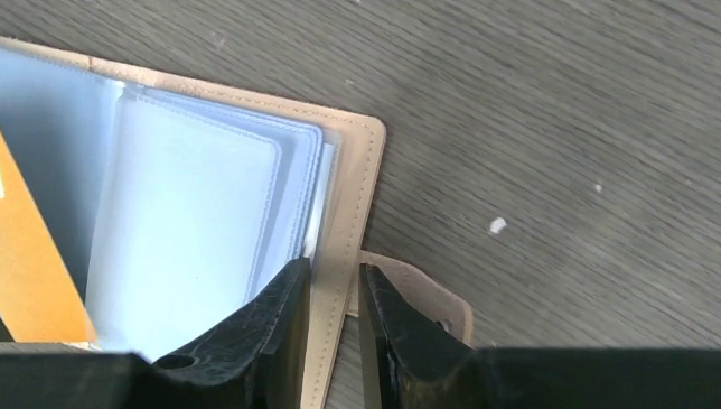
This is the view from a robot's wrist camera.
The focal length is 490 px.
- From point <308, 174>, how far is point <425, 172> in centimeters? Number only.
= 3.6
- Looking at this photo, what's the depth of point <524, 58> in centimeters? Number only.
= 13.9
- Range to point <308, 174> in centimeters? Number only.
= 14.9
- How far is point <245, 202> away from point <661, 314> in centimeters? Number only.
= 12.7
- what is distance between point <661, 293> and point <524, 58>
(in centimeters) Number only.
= 7.7
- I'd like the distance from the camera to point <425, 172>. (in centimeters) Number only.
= 14.7
